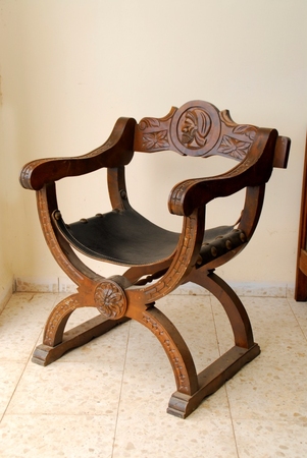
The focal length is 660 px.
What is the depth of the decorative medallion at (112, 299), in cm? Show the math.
Opposite edges: (110, 278), (110, 319)
Actual span ≈ 12.7 cm
Apparent span = 319 - 278 = 41 px
Distance = focal length × actual span / apparent span = 660 × 12.7 / 41 = 204.4 cm
